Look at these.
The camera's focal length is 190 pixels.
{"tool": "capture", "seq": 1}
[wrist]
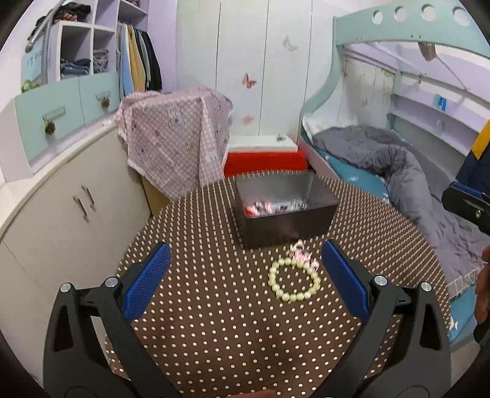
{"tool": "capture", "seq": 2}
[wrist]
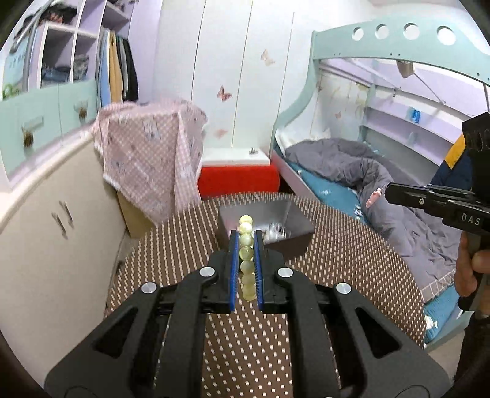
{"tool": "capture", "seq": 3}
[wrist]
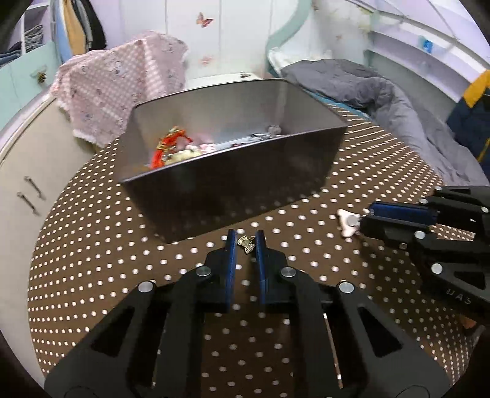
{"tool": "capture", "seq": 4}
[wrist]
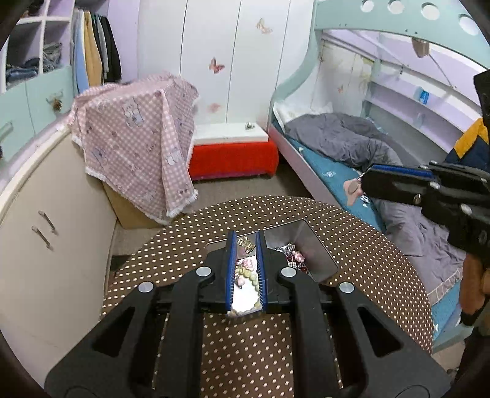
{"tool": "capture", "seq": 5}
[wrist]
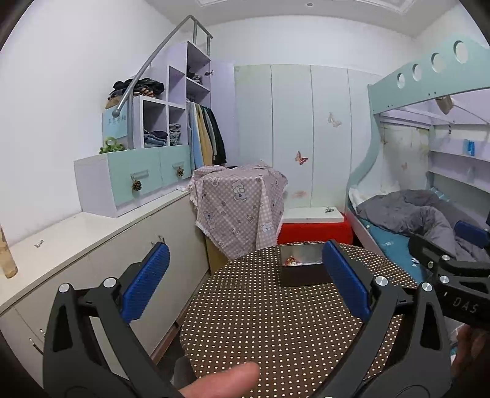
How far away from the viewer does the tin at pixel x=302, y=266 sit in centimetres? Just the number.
38.3
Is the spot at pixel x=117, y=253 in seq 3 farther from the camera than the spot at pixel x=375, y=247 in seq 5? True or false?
False
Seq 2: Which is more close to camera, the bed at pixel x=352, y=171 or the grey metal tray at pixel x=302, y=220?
grey metal tray
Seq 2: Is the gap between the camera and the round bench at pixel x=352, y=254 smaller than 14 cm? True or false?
False
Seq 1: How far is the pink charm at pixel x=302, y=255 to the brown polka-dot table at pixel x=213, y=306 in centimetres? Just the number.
13.8
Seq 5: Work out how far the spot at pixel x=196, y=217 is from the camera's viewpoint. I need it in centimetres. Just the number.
125.1
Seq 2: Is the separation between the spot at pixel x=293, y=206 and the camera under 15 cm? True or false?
False
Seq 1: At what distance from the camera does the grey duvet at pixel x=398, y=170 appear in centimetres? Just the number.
83.4
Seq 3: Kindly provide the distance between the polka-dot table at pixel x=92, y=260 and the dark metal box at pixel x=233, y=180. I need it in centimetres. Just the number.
13.4
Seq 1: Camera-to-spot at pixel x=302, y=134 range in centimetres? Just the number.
160.5
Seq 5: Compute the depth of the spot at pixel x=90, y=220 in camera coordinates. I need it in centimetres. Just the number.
66.9
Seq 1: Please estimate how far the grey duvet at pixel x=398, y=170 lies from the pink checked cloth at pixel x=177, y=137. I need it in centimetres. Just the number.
124.6
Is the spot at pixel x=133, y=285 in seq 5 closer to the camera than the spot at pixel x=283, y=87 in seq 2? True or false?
True
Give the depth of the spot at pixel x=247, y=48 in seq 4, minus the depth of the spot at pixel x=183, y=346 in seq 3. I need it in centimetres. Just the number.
112.4
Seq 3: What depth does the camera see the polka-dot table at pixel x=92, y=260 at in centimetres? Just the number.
10.8
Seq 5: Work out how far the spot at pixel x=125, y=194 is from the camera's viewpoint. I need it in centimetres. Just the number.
75.0
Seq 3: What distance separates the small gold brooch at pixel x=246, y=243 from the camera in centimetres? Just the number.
12.6
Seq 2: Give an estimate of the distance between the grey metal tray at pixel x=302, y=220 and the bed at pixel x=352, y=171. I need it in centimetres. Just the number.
103.0
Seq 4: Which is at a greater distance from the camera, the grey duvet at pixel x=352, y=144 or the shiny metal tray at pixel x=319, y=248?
grey duvet
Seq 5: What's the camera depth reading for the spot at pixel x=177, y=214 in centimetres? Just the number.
102.6
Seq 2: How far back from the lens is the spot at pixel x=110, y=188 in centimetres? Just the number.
88.2
